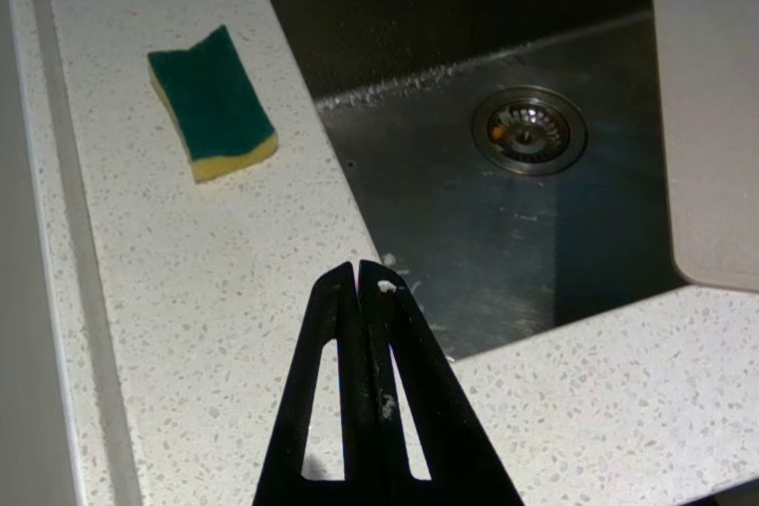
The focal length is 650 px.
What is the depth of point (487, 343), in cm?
56.7
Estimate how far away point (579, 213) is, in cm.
62.0
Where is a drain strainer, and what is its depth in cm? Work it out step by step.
Location: (528, 122)
Edges: (473, 130), (585, 130)
Span in pixels = 585 - 473 = 112 px
Actual span ~ 11.5 cm
Depth = focal length * actual span / span in pixels = 650 * 11.5 / 112 = 66.7 cm
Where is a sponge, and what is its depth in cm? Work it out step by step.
Location: (204, 87)
Edges: (174, 121), (251, 86)
Span in pixels = sqrt((251 - 174)**2 + (121 - 86)**2) = 85 px
Actual span ~ 5.2 cm
Depth = focal length * actual span / span in pixels = 650 * 5.2 / 85 = 39.8 cm
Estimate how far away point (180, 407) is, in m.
0.338
